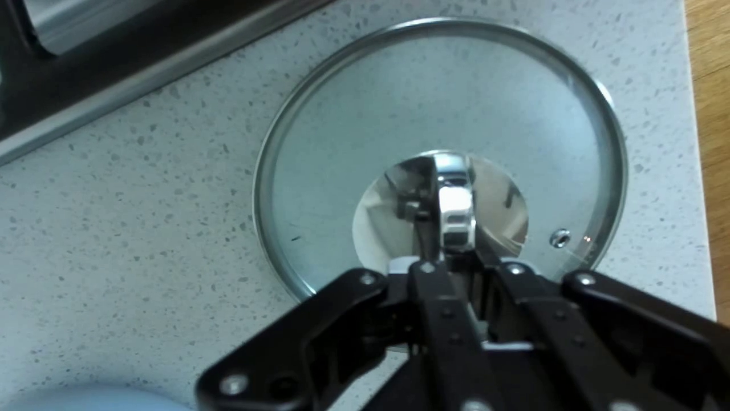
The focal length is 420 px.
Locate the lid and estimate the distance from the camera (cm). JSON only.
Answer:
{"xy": [445, 103], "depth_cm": 19.3}

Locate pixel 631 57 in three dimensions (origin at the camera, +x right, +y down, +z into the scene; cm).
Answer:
(11.9, -6.7, 18.9)

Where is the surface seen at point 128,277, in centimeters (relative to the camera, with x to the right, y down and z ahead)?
(-12.5, 3.7, 21.8)

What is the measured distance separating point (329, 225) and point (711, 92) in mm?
1315

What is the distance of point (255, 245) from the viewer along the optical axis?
215 millimetres

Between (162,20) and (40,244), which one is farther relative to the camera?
(40,244)

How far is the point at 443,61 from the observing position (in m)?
0.18

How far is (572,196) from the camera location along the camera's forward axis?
0.708 ft

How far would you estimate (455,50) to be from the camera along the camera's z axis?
0.602 feet

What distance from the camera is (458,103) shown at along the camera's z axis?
194mm

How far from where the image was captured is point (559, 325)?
9.3 cm

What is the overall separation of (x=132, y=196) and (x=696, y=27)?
4.330 ft

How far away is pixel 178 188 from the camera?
0.20 metres

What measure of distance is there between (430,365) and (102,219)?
0.19 m

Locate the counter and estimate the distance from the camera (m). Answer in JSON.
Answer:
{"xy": [142, 217], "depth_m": 0.205}

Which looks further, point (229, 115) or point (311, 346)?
point (229, 115)

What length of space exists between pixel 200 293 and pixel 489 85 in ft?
0.59

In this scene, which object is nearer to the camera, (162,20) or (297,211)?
(162,20)

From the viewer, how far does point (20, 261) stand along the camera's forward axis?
211mm
